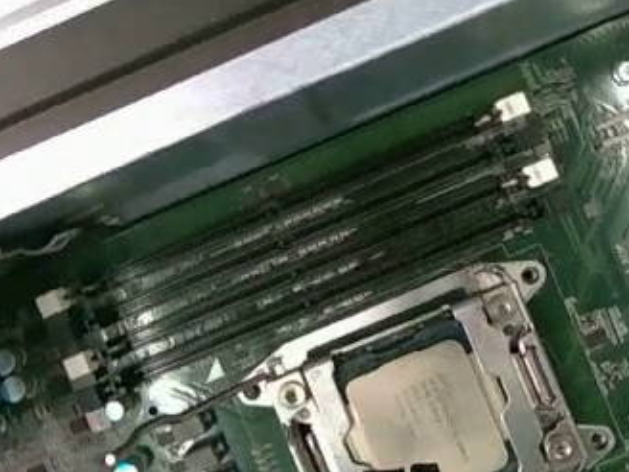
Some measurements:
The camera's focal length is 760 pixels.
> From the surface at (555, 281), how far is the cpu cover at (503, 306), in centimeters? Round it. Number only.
2
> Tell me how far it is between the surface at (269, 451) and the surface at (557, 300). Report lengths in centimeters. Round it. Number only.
10
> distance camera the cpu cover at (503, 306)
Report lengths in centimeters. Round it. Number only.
23
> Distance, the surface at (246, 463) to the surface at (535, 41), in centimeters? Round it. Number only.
16
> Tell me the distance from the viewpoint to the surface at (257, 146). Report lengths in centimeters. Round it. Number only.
21
